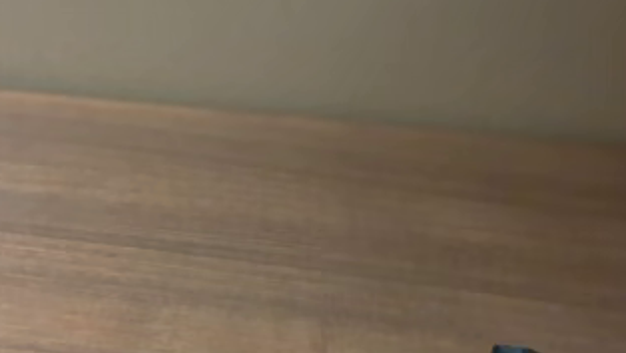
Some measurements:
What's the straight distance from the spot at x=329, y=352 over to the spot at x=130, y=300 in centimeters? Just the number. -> 11.9
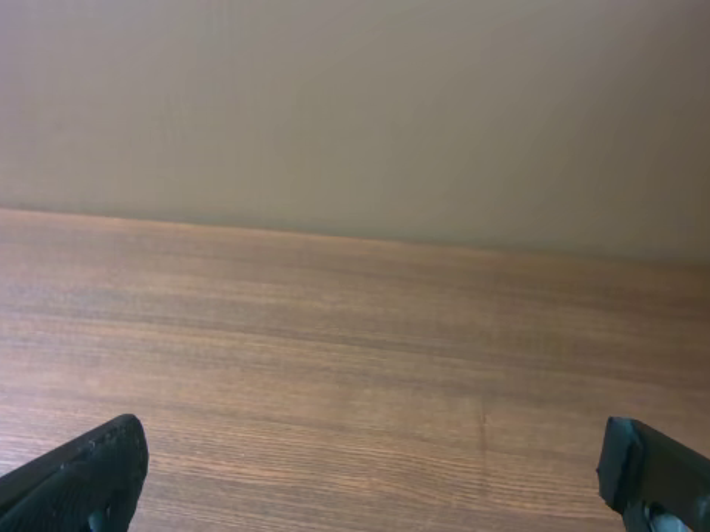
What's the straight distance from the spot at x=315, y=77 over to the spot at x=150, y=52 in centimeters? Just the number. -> 19.9
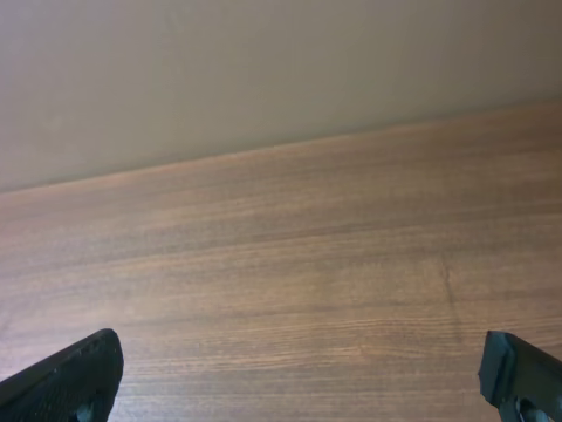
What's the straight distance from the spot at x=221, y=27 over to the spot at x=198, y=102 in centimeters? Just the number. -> 11.7
